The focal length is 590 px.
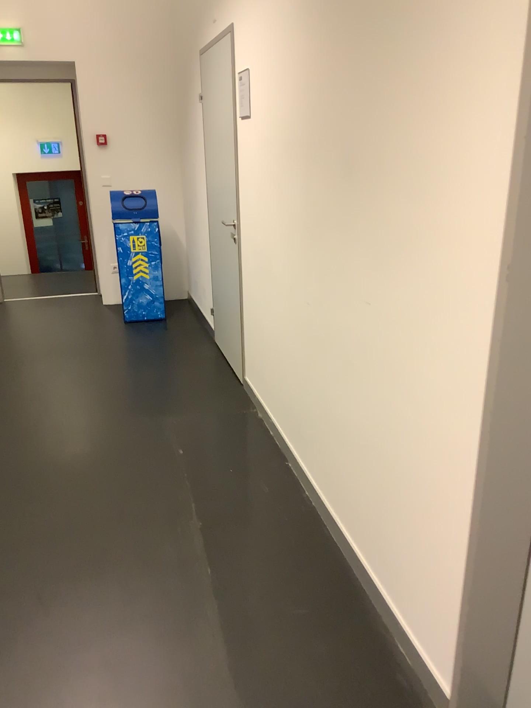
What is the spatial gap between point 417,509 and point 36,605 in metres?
1.31

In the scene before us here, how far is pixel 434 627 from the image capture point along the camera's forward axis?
157 centimetres

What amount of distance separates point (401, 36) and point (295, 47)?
848mm

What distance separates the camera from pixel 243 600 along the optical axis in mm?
1984

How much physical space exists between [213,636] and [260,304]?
1.67 m

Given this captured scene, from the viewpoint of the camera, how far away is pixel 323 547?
2225 mm

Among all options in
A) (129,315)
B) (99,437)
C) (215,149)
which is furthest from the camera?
(129,315)

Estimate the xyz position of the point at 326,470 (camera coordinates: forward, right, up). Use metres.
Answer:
(2.33, 0.25, -0.49)

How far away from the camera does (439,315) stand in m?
1.40

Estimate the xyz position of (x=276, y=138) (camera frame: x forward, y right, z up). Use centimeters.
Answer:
(249, 5, 89)

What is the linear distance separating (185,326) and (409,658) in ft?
11.6

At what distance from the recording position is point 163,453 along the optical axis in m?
2.92

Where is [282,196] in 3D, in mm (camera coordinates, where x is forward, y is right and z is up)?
(2508, 76, 642)

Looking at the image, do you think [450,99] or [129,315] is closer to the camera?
[450,99]

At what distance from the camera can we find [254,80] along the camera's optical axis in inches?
108

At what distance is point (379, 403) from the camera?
1782mm

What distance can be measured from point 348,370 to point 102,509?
124cm

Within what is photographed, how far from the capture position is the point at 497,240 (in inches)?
45.1

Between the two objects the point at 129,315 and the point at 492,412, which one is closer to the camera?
the point at 492,412

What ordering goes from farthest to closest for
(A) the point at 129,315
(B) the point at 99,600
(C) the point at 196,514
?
(A) the point at 129,315
(C) the point at 196,514
(B) the point at 99,600

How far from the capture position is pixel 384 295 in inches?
65.7

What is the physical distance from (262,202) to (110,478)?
1.48 m

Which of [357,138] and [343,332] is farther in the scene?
[343,332]
